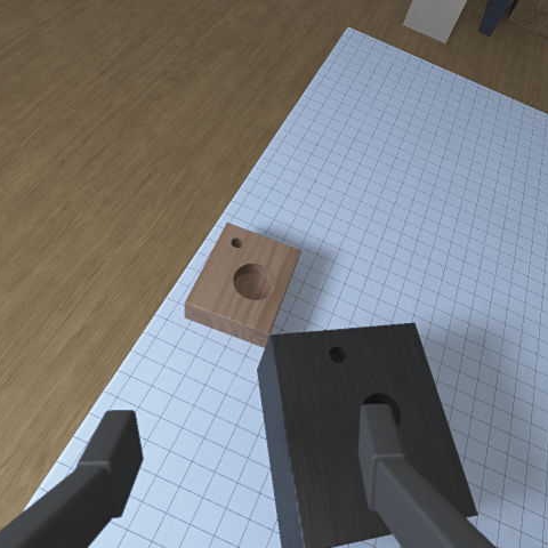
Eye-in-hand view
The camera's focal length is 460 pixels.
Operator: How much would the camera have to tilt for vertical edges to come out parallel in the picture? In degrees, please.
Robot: 57
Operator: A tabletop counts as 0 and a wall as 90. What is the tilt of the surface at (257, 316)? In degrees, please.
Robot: 0
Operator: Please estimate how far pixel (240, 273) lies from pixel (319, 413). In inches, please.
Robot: 4
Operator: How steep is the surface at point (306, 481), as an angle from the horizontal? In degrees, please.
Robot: 0
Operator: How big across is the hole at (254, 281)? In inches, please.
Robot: 1
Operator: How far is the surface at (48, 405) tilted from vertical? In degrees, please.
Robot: 90
